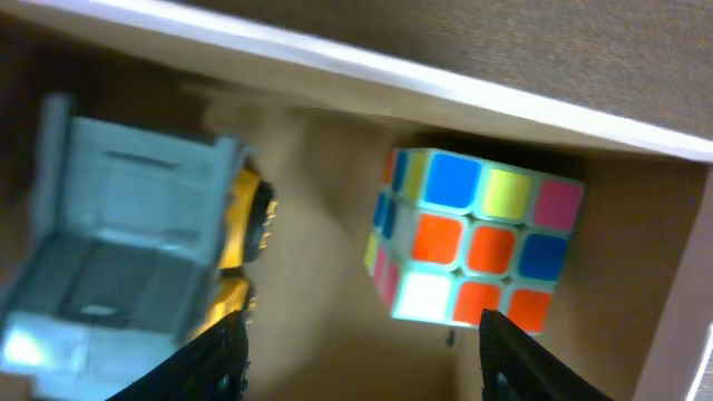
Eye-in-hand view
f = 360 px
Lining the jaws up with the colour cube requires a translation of 3.9 cm right and 1.8 cm up.
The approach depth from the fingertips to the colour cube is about 3.1 cm.
